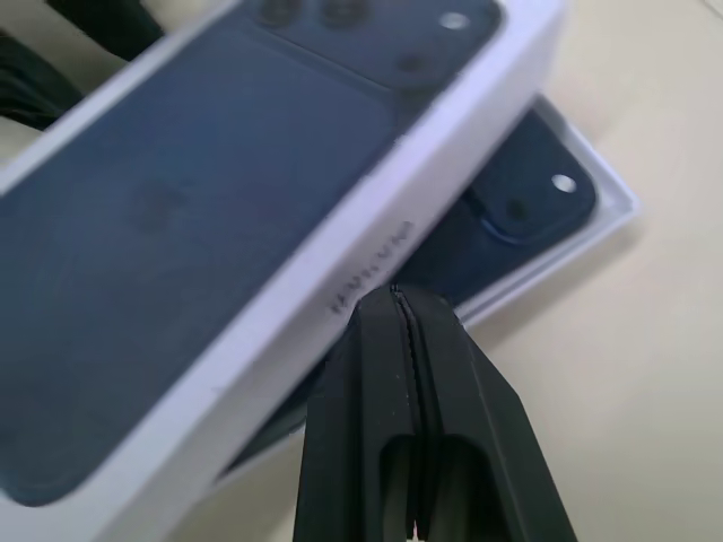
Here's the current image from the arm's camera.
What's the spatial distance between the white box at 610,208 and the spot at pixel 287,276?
about 11.6 centimetres
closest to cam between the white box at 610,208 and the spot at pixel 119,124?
the spot at pixel 119,124
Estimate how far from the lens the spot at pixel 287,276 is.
about 8.8 centimetres
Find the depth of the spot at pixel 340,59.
about 10.9 centimetres
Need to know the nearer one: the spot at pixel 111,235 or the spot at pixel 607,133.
the spot at pixel 111,235
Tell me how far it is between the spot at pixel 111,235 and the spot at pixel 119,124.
about 3.3 centimetres
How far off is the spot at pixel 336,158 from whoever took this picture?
about 9.7 centimetres
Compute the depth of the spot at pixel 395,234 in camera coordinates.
about 10.1 centimetres
